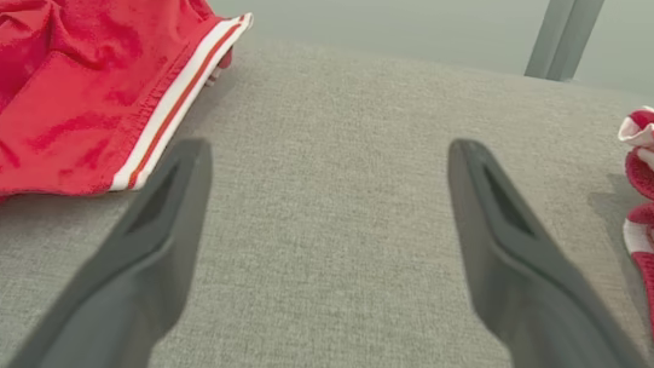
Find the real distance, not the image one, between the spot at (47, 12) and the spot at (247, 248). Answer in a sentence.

A string stretched from the spot at (47, 12) to the spot at (247, 248) would measure 192 mm.

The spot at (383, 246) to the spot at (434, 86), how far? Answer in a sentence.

A straight line from the spot at (383, 246) to the spot at (434, 86) would be 179 mm long.

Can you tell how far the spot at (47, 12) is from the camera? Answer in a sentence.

In this image, the depth of the spot at (47, 12) is roughly 334 mm.

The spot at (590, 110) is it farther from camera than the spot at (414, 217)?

Yep.

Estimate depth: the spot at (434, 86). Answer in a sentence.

The spot at (434, 86) is at a depth of 425 mm.

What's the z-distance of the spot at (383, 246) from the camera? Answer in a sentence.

The camera depth at the spot at (383, 246) is 286 mm.

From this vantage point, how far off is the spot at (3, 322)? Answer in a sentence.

The spot at (3, 322) lies at roughly 224 mm from the camera.

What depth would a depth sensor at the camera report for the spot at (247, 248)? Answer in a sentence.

The camera depth at the spot at (247, 248) is 271 mm.

